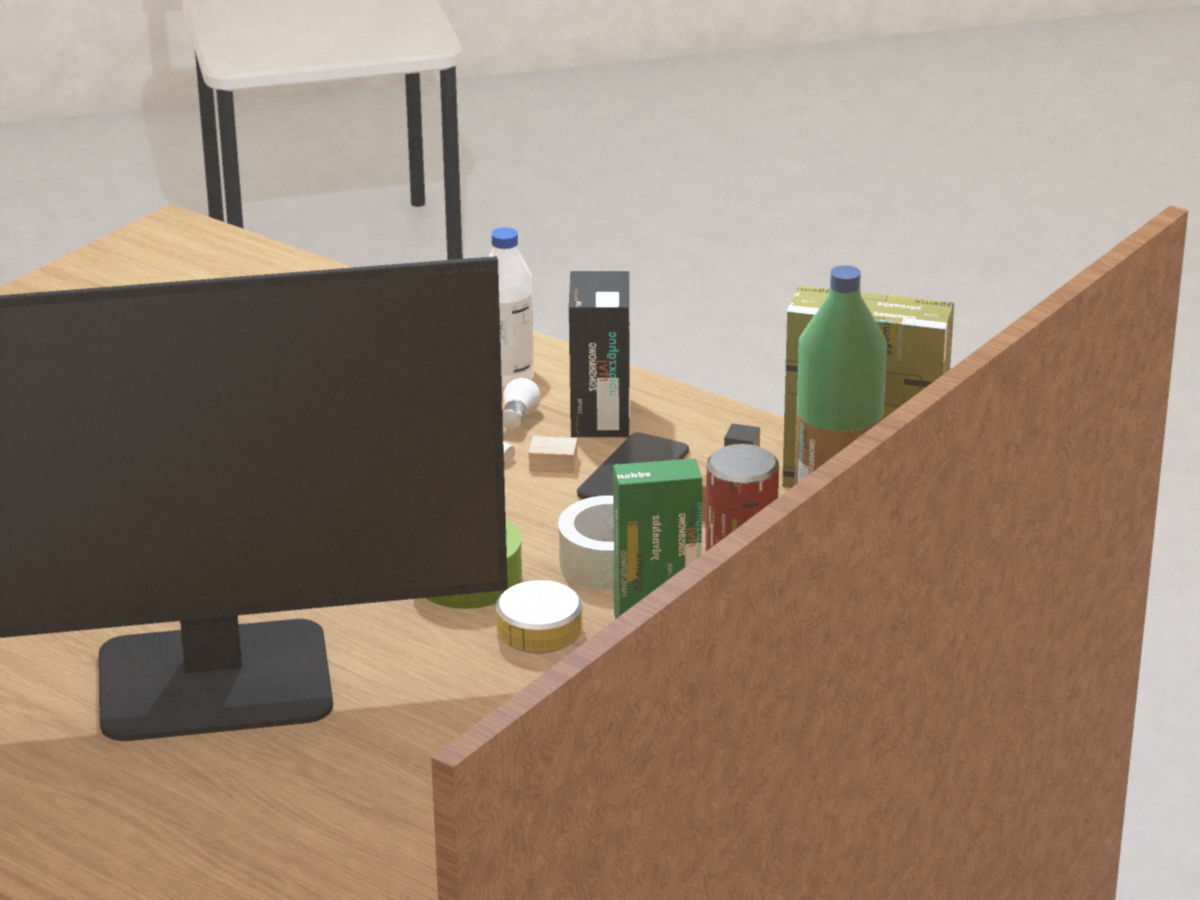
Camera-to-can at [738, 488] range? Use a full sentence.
The range from the camera to the can at [738, 488] is 9.3 feet.
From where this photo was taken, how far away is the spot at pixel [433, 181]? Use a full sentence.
By my estimate, the spot at pixel [433, 181] is 17.8 feet from the camera.
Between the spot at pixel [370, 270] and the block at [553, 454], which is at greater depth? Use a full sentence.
Seen from the camera, of the spot at pixel [370, 270] and the block at [553, 454] the further one is the block at [553, 454].
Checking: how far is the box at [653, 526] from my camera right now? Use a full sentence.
The range from the camera to the box at [653, 526] is 9.0 feet.
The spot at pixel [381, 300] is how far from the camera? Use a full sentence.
The spot at pixel [381, 300] has a depth from the camera of 8.4 feet.
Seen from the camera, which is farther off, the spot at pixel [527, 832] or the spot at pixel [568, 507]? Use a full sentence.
Comparing the spot at pixel [527, 832] with the spot at pixel [568, 507], the object at greater depth is the spot at pixel [568, 507].
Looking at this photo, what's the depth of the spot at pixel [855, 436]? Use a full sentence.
The spot at pixel [855, 436] appears at a camera distance of 9.3 feet.
